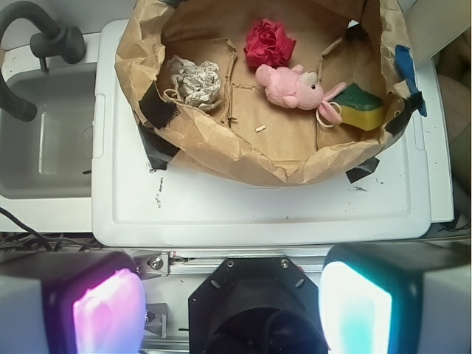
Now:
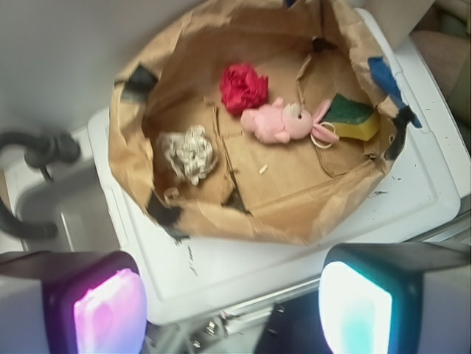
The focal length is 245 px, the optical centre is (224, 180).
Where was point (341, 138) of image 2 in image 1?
[343, 123]
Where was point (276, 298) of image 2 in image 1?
[229, 253]
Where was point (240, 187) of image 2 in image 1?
hidden
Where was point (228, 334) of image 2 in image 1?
[170, 274]
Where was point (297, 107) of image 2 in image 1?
[314, 76]
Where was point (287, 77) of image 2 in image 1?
[312, 53]
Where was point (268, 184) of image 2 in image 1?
[260, 143]
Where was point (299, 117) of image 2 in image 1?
[313, 87]
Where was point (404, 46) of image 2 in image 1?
[426, 68]
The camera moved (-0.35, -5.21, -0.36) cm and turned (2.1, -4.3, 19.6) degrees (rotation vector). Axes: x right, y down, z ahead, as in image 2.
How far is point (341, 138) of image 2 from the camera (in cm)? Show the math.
Same point in image 1: (343, 123)
Lens distortion: small
With the camera's turn undone = (343, 123) rotated by (-2.1, 4.3, -19.6) degrees = (339, 90)
Parallax in y = 90 − 138 = -48 px
Pixels from centre = 90 − 180 = -90 px
Depth = (focal length × move down − pixels from centre × move ahead) ÷ parallax = (245 × (-5.21) − (-90) × (-0.36)) ÷ (-48) = (-1276.45 − 32.4) ÷ (-48) = -1308.85 ÷ (-48) = 27.3 cm
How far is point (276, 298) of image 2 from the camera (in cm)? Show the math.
Same point in image 1: (229, 253)
Lens distortion: small
With the camera's turn undone = (229, 253) rotated by (-2.1, 4.3, -19.6) degrees = (274, 254)
Parallax in y = 254 − 298 = -44 px
Pixels from centre = 254 − 180 = 74 px
Depth = (focal length × move down − pixels from centre × move ahead) ÷ parallax = (245 × (-5.21) − 74 × (-0.36)) ÷ (-44) = (-1276.45 − (-26.64)) ÷ (-44) = -1249.81 ÷ (-44) = 28.4 cm
